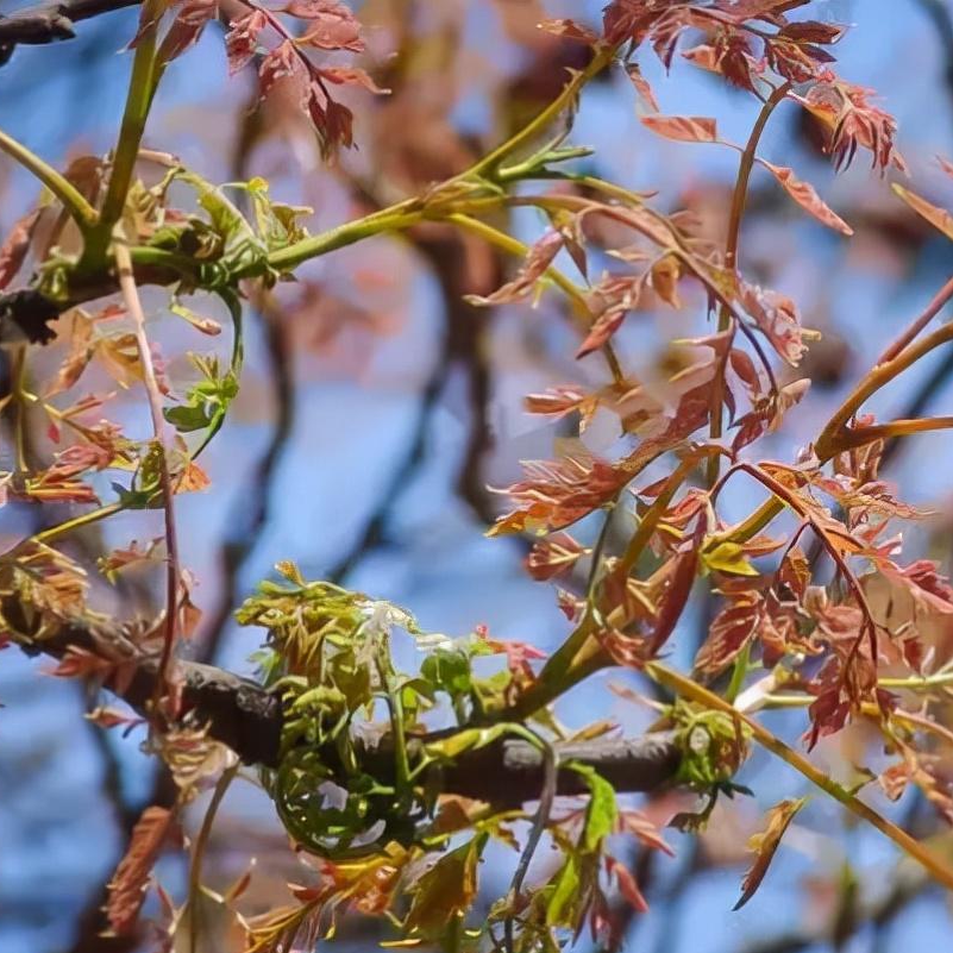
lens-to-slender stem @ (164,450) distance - 49.1 centimeters
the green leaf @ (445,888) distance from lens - 51.4 centimeters
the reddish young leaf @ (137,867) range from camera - 54.1 centimeters
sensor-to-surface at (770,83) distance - 51.3 centimeters
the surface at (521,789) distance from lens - 55.4 centimeters
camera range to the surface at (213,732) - 52.7 centimeters
